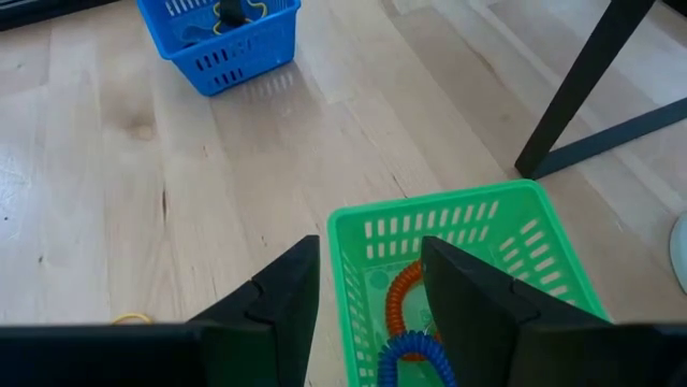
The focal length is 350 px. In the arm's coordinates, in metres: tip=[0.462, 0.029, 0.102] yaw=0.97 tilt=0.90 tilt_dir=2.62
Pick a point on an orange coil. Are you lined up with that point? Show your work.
Orange coil: pixel (403, 290)
Spot straight below the gripper: (378, 318)
Offset right in the picture ≈ 0.015 m
Offset up in the picture ≈ 0.014 m
Picture right, in the arm's axes = (cos(yaw), sin(yaw)) = (cos(0.97), sin(0.97)) = (0.565, 0.825)
Picture up, in the arm's axes = (-sin(yaw), cos(yaw)) = (-0.825, 0.565)
Move = offset right × picture right + offset up × picture up = 0.015 × (0.565, 0.825) + 0.014 × (-0.825, 0.565) = (-0.003, 0.020) m
New position = tip + move = (0.462, 0.029) + (-0.003, 0.020) = (0.459, 0.049) m
Length of the move = √((-0.003)² + 0.020²) = 0.02022 m
Lined up (within 0.02 m)? 0.02022 ≥ 0.02, so no
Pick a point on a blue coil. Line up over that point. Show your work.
Blue coil: pixel (413, 342)
Spot straight below the gripper: (378, 318)
Offset right in the picture ≈ 0.017 m
Offset up in the picture ≈ -0.016 m
Picture right, in the arm's axes = (cos(yaw), sin(yaw)) = (cos(0.97), sin(0.97)) = (0.565, 0.825)
Picture up, in the arm's axes = (-sin(yaw), cos(yaw)) = (-0.825, 0.565)
Move = offset right × picture right + offset up × picture up = 0.017 × (0.565, 0.825) + (-0.016) × (-0.825, 0.565) = (0.023, 0.005) m
New position = tip + move = (0.462, 0.029) + (0.023, 0.005) = (0.485, 0.034) m
Length of the move = √(0.023² + 0.005²) = 0.024 m
Lined up to begin with (within 0.02 m)? 0.024 ≥ 0.02, so no
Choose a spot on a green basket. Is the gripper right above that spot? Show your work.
Green basket: pixel (451, 199)
Spot straight below the gripper: (378, 318)
Offset right in the picture ≈ 0.040 m
Offset up in the picture ≈ 0.048 m
Picture right, in the arm's axes = (cos(yaw), sin(yaw)) = (cos(0.97), sin(0.97)) = (0.565, 0.825)
Picture up, in the arm's axes = (-sin(yaw), cos(yaw)) = (-0.825, 0.565)
Move = offset right × picture right + offset up × picture up = 0.040 × (0.565, 0.825) + 0.048 × (-0.825, 0.565) = (-0.017, 0.060) m
New position = tip + move = (0.462, 0.029) + (-0.017, 0.060) = (0.445, 0.089) m
Length of the move = √((-0.017)² + 0.060²) = 0.062 m
Lined up (within 0.02 m)? 0.062 ≥ 0.02, so no
